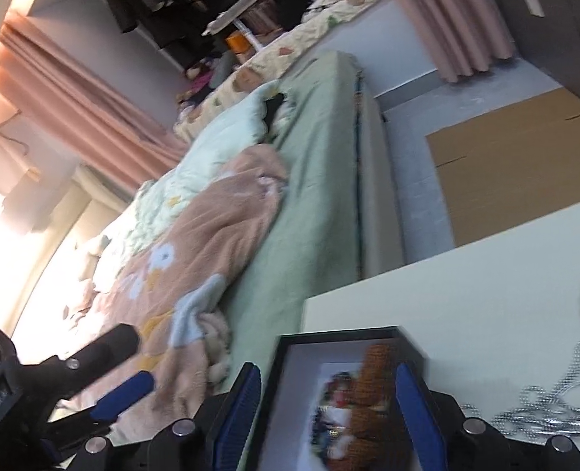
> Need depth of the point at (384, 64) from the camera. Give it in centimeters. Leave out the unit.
142.3
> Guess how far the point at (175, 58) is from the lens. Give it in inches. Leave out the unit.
74.9
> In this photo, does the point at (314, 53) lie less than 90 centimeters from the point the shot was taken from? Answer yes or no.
no
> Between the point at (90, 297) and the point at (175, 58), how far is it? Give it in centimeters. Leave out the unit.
167.3
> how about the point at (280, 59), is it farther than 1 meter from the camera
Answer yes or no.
yes
